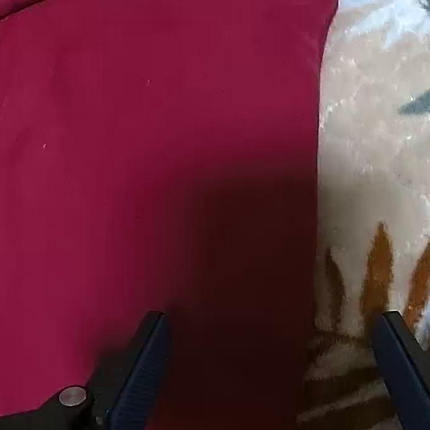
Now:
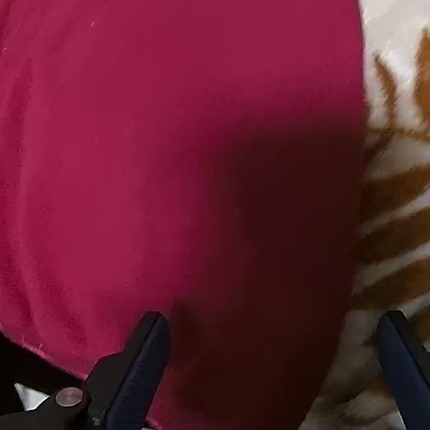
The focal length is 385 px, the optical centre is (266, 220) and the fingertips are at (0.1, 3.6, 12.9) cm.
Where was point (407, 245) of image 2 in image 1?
out of view
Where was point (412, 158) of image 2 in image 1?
[351, 362]
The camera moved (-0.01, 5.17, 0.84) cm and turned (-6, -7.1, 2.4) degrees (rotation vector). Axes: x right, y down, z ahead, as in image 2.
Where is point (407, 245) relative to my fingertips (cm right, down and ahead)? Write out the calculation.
Match in image 1: out of view, so can't triangulate
Estimated depth ~ 11.1 cm
Right of the camera ~ 4.3 cm
Down from the camera ~ 0.8 cm
From the fingertips = (right, down, depth) - fingertips = (4.3, 0.8, 11.1) - (0.1, 3.6, 12.9) = (4.2, -2.8, -1.8) cm
Between the fingers? no
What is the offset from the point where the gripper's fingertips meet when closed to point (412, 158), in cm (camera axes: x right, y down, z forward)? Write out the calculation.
Match in image 1: (351, 362)
Lens distortion: too large to triangulate
Estimated depth ~ 11.0 cm
Right of the camera ~ 4.4 cm
Down from the camera ~ -1.9 cm
From the fingertips = (right, down, depth) - fingertips = (4.4, -1.9, 11.0) - (0.1, 3.6, 12.9) = (4.3, -5.5, -1.9) cm
Between the fingers? no
